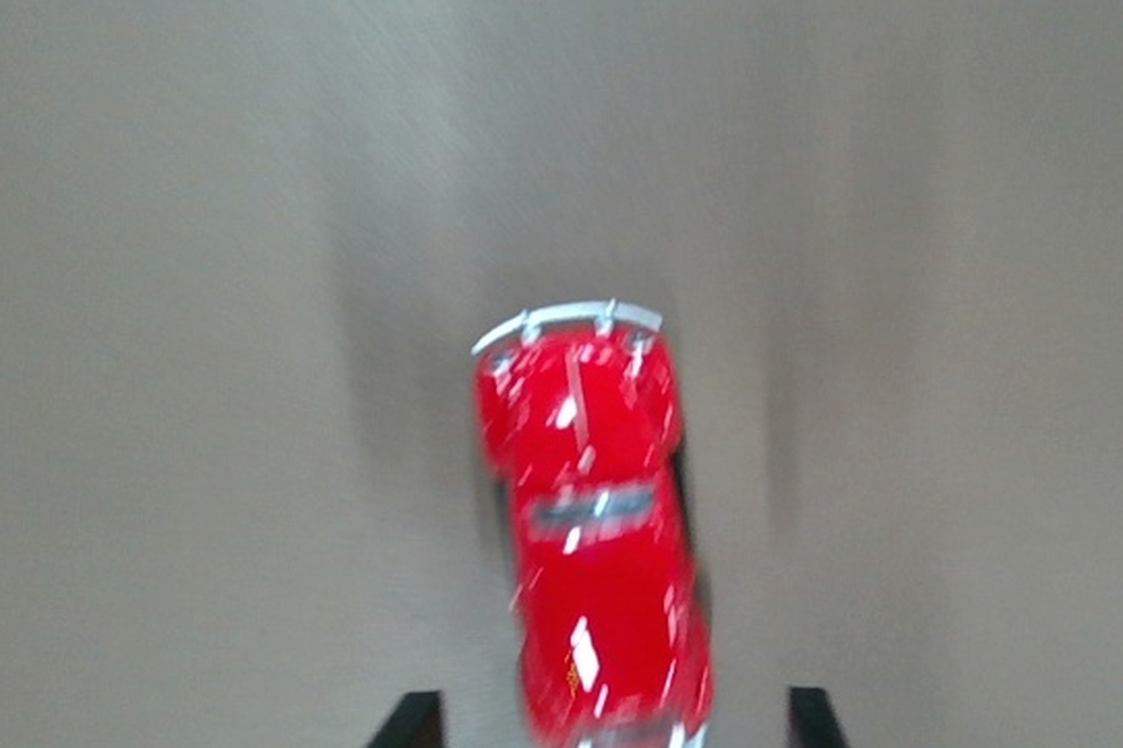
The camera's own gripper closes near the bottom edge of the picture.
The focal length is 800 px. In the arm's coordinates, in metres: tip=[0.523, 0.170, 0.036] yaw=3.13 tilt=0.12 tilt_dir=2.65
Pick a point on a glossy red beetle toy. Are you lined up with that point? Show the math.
Glossy red beetle toy: pixel (575, 395)
Where the gripper would land: (616, 705)
Error right in the image ~ -0.006 m
Error up in the image ~ 0.066 m
Image right, in the arm's axes = (cos(yaw), sin(yaw)) = (cos(3.13), sin(3.13)) = (-1.000, 0.012)
Image up, in the arm's axes = (-sin(yaw), cos(yaw)) = (-0.012, -1.000)
Move = error right * image right + error up * image up = -0.006 * (-1.000, 0.012) + 0.066 * (-0.012, -1.000) = (0.005, -0.066) m
Goal = tip + move = (0.523, 0.170) + (0.005, -0.066) = (0.528, 0.104) m
Length of the move = sqrt(0.005**2 + (-0.066)**2) = 0.066 m
Lined up (within 0.02 m)? 0.066 >= 0.02, so no
